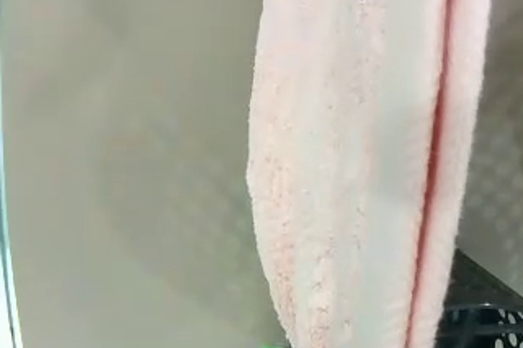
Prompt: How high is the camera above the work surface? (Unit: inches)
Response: 19.9 inches

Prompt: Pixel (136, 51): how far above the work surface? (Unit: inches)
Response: 0.0 inches

